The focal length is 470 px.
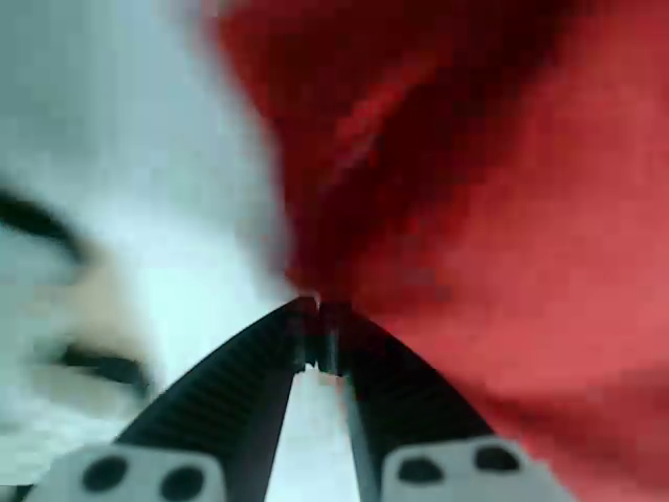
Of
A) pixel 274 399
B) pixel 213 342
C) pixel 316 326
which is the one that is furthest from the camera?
pixel 213 342

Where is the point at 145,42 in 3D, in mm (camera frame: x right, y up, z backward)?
(-44, 48, -111)

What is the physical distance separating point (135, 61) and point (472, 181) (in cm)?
9.0

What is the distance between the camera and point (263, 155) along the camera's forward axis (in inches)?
4.87

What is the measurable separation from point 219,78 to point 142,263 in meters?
0.060

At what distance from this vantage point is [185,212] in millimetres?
132

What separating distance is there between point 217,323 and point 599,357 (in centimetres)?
12.6

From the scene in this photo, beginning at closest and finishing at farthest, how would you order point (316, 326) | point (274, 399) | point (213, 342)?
point (274, 399) < point (316, 326) < point (213, 342)

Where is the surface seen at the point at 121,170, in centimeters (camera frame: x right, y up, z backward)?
(-5.6, 2.1, -12.7)

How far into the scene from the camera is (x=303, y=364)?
125mm

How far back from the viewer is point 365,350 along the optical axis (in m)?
0.112

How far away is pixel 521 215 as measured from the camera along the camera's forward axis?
0.439ft

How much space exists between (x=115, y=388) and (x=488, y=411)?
0.129m

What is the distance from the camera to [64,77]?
0.380 ft

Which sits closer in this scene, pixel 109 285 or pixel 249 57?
pixel 249 57

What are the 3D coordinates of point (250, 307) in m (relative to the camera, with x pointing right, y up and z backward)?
(-0.026, -0.018, -0.148)

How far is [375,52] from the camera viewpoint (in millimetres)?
111

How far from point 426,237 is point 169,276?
0.255 feet

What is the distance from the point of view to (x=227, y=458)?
0.080m

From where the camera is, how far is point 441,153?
0.412 ft

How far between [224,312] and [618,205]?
4.70 inches

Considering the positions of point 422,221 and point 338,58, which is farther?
point 422,221

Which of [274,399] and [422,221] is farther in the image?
[422,221]
